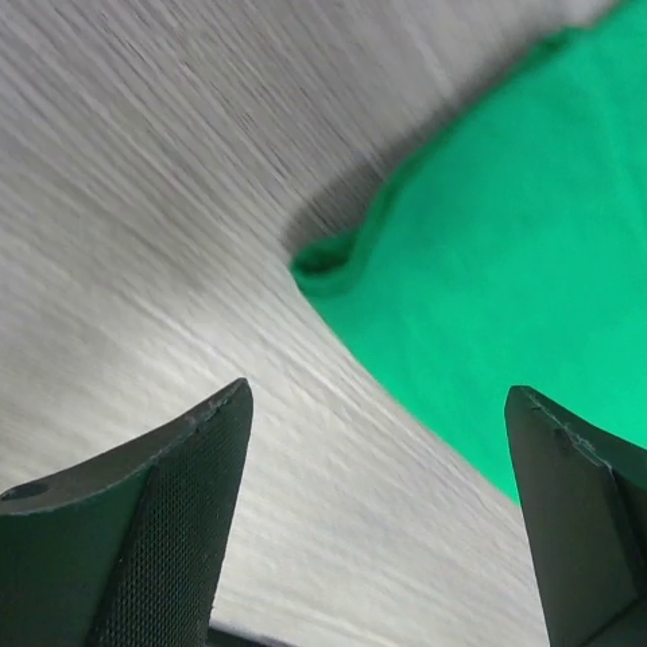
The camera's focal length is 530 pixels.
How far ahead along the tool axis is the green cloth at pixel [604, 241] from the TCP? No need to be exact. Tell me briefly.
Close to 73 millimetres.
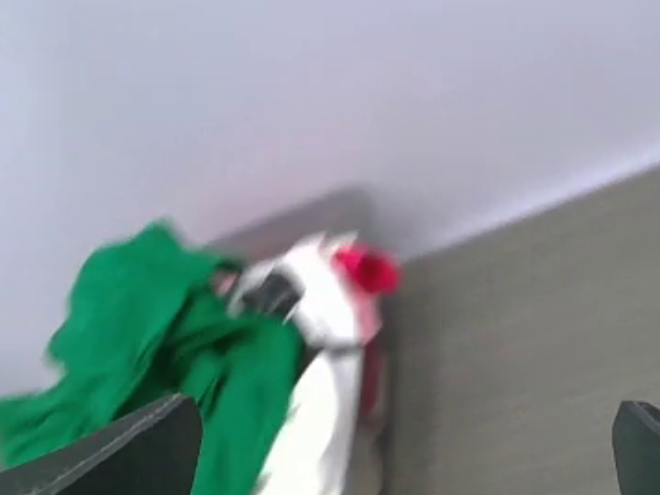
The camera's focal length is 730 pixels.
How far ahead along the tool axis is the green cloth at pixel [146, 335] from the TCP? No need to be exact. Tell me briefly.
Close to 205 millimetres.
